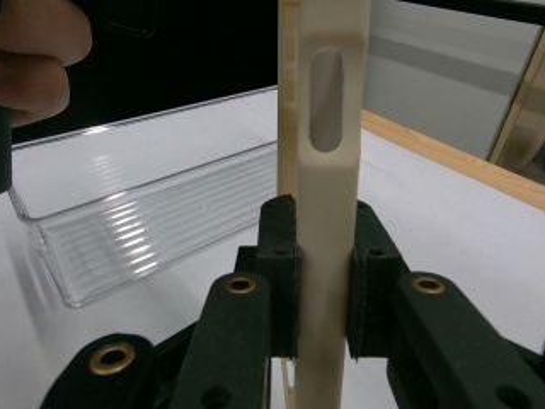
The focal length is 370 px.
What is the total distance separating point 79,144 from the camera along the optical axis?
41.7cm

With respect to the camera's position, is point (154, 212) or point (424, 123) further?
point (424, 123)

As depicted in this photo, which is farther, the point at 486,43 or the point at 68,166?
the point at 486,43

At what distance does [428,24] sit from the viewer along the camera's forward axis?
136.5 centimetres

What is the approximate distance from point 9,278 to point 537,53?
1.46 metres

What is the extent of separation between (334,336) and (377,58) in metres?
1.70

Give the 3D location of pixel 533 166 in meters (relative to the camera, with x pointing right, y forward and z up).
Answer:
(1.225, 1.689, 0.179)

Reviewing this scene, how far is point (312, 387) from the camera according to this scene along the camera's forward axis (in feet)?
0.29

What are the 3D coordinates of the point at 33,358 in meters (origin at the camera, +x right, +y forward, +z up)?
(-0.135, 0.211, -0.087)

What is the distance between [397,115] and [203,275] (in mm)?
1533

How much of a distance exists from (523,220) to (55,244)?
0.40 metres

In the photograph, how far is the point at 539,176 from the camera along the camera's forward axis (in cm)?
161.8

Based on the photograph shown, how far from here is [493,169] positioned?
17.55 inches

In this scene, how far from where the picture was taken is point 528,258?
11.42 inches

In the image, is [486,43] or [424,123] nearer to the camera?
[486,43]

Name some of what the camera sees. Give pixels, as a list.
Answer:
- clear tray (150, 213)

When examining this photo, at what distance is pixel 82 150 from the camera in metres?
0.41

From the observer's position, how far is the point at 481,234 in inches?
12.27
